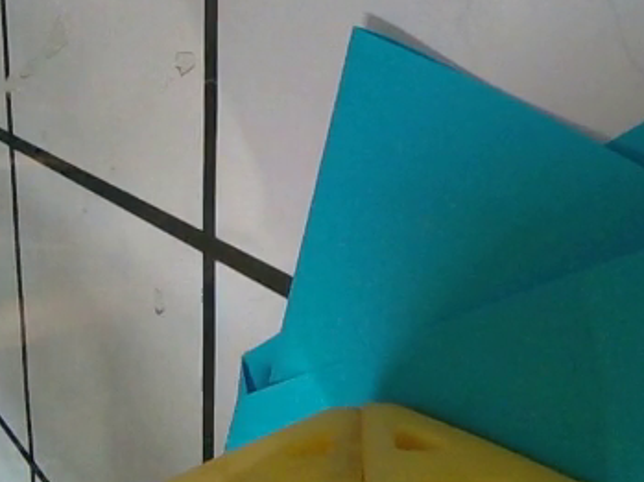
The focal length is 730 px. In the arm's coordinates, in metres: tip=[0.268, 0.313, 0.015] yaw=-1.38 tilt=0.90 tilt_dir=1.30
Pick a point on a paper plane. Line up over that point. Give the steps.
Paper plane: at (585, 263)
Spot straight below the gripper: (390, 433)
Offset right in the picture: about 0.031 m
Offset up in the picture: about 0.028 m
Picture right, in the arm's axes = (cos(yaw), sin(yaw)) = (cos(-1.38), sin(-1.38)) = (0.190, -0.982)
Picture up, in the arm's axes = (-sin(yaw), cos(yaw)) = (0.982, 0.190)
Move = offset right * picture right + offset up * picture up = 0.031 * (0.190, -0.982) + 0.028 * (0.982, 0.190) = (0.033, -0.025) m
New position = tip + move = (0.268, 0.313) + (0.033, -0.025) = (0.301, 0.288) m
Length of the move = sqrt(0.033^2 + (-0.025)^2) = 0.041 m
Lined up already (within 0.02 m)? 0.041 >= 0.02, so no
